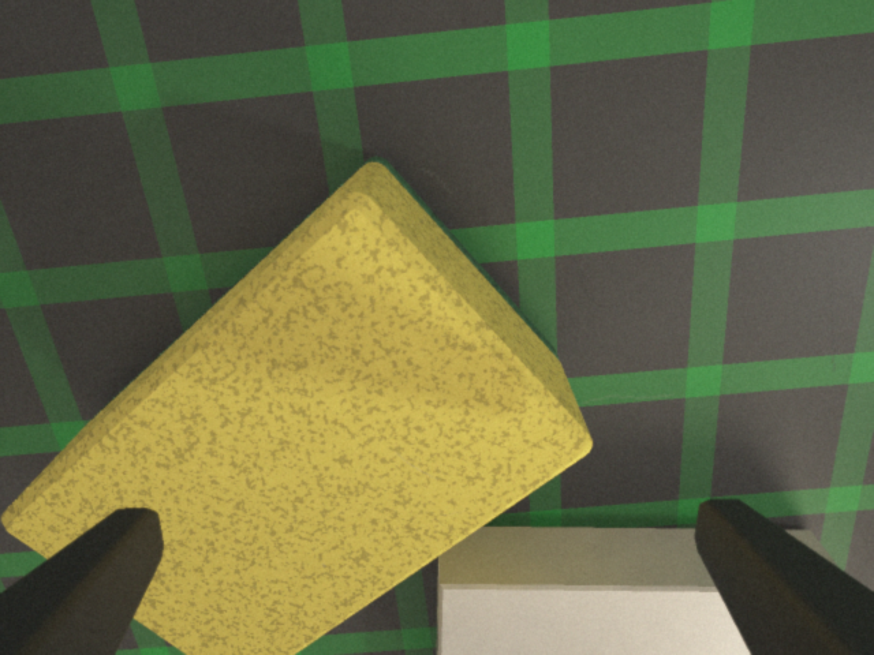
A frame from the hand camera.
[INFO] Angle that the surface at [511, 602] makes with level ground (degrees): 0
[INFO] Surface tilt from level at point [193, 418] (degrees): 0
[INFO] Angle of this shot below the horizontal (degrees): 67
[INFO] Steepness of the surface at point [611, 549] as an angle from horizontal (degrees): 90
